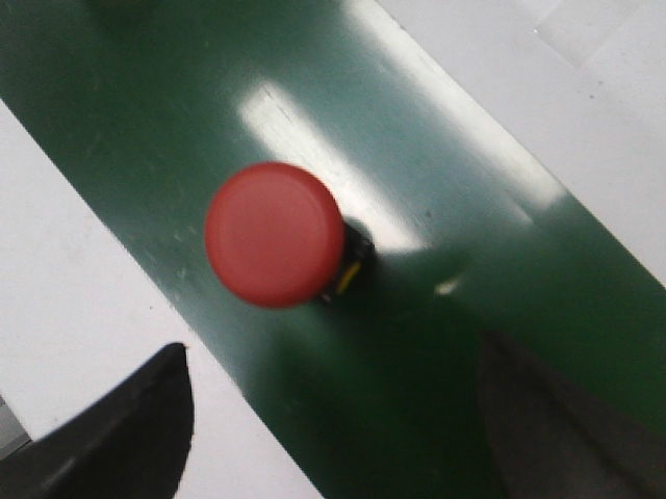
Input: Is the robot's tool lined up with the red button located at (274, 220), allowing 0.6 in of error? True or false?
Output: False.
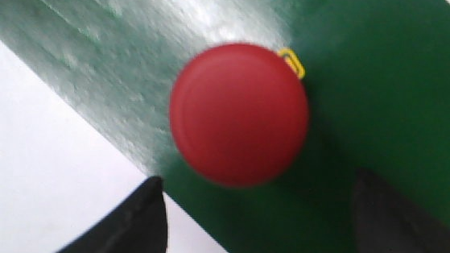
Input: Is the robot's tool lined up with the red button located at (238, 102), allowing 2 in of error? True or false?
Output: True.
